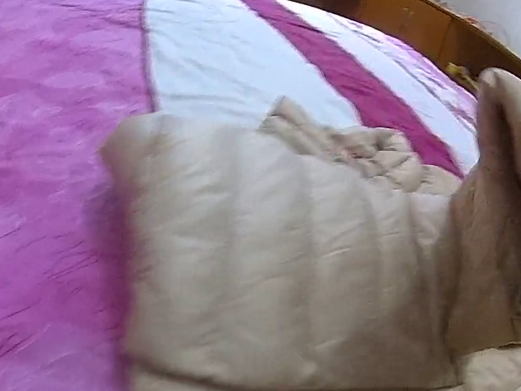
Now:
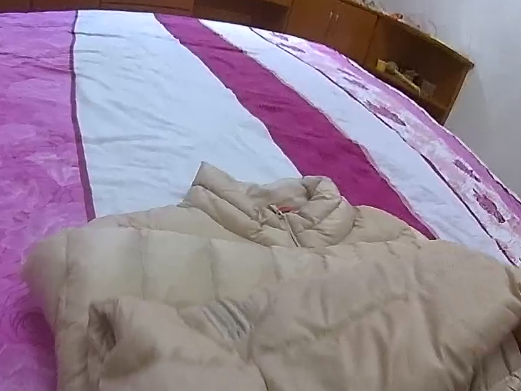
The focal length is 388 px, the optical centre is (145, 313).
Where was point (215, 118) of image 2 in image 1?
[301, 91]
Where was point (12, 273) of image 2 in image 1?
[65, 234]
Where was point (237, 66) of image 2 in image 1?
[317, 44]
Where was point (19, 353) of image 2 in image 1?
[65, 336]
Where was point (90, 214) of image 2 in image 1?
hidden
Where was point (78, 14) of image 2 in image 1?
out of view
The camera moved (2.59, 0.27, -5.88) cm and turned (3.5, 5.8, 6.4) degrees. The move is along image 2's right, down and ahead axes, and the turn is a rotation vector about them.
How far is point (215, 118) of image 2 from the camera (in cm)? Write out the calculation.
In image 1: (301, 91)
Lens distortion: too large to triangulate
Depth by eye ≈ 52.5 cm
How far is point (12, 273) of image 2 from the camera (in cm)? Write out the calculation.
In image 1: (65, 234)
Lens distortion: too large to triangulate
Depth by eye ≈ 30.4 cm
